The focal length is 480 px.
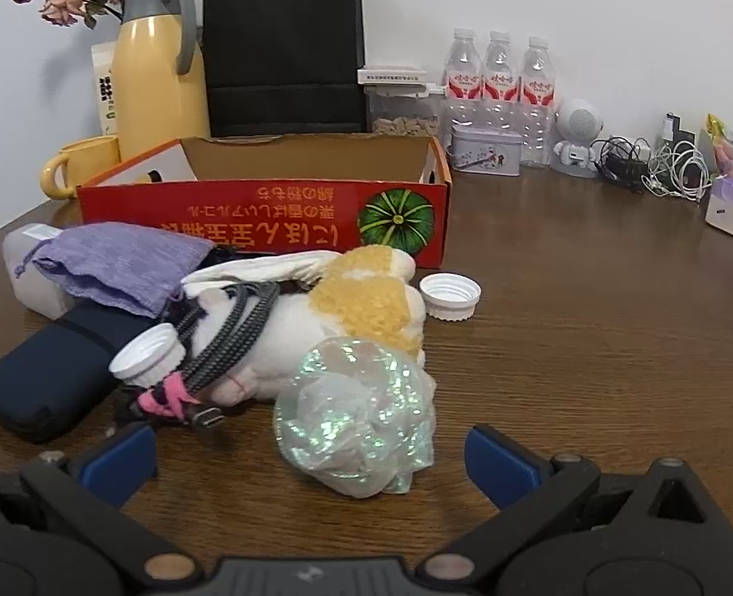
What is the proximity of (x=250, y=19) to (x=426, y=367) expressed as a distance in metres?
0.643

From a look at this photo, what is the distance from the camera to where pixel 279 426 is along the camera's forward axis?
184mm

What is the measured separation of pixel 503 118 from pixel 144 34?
566mm

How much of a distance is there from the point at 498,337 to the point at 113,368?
23.3cm

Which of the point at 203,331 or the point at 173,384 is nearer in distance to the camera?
the point at 173,384

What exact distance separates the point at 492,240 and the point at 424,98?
302 mm

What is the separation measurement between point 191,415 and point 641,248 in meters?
0.482

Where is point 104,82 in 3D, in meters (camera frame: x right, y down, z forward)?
(-0.410, -0.356, 0.625)

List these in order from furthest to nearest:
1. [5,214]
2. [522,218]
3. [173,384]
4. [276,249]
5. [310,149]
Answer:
[5,214] > [310,149] > [522,218] > [276,249] > [173,384]

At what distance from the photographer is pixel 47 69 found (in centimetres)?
78.5

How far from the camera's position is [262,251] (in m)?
0.387

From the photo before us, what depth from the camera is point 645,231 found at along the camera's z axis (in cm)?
51.6

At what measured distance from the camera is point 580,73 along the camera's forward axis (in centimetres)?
71.9

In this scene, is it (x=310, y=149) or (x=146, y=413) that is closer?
(x=146, y=413)

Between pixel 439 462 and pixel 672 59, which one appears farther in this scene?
pixel 672 59

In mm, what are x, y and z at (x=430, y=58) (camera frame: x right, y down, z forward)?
(120, -412, 745)

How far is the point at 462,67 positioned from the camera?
2.370ft

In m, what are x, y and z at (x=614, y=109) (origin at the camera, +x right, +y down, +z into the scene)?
(0.463, -0.343, 0.739)

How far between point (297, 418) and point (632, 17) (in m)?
0.892

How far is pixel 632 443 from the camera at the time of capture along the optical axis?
0.218 meters

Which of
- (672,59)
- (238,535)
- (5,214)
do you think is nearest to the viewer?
(238,535)

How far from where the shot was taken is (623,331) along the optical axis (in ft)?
1.026

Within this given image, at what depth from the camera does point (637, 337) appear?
12.11 inches
